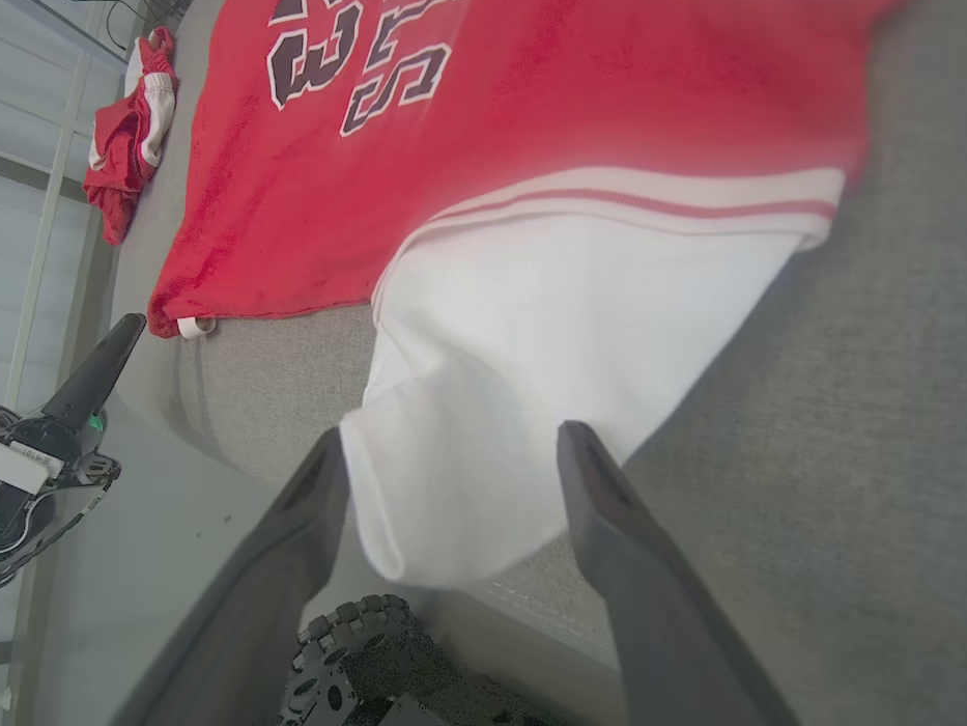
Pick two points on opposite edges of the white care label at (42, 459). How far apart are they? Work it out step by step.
Actual size ≈ 3.1 cm
Edges: (19, 442), (59, 472)
Size in pixels = √((59 − 19)² + (472 − 442)²) = 50 px
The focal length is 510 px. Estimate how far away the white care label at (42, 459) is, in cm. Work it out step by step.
Depth = focal length × actual size / size in pixels = 510 × 3.1 / 50 = 31.6 cm
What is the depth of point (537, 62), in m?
0.17
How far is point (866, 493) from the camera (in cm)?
10.5
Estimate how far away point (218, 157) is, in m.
0.33
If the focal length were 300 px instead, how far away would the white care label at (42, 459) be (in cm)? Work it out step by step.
Depth = focal length × actual size / size in pixels = 300 × 3.1 / 50 = 18.6 cm
